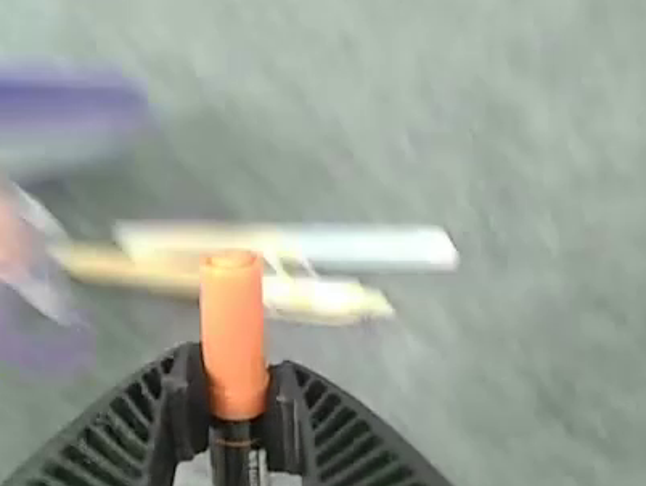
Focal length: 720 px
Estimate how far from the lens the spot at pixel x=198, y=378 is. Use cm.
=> 12.1
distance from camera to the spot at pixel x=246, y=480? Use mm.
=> 125
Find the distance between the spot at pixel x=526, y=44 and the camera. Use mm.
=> 356
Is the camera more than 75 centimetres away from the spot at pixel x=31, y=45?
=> no
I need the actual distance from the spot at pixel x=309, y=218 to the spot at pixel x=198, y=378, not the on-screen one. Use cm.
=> 20.4
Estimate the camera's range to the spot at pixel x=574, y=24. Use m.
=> 0.361
